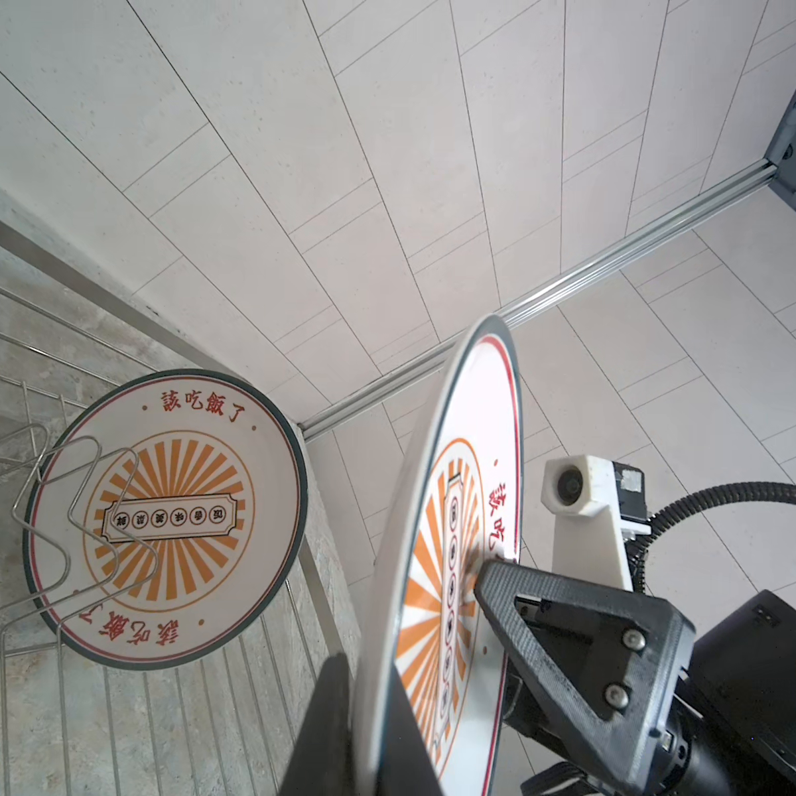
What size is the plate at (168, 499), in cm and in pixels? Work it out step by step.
Physical span ≈ 16.7 cm
Edge pixels: (67, 429), (262, 609)
Span in the image = √((262 − 67)² + (609 − 429)²) = 265 px
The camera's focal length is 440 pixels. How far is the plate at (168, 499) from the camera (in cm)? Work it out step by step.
Distance from the camera = focal length × physical span ÷ span in the image = 440 × 16.7 ÷ 265 = 27.7 cm
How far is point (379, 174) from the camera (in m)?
0.559
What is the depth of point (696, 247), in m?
0.789
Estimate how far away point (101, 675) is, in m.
0.286
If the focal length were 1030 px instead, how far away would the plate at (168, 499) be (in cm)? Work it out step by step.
Distance from the camera = focal length × physical span ÷ span in the image = 1030 × 16.7 ÷ 265 = 64.9 cm
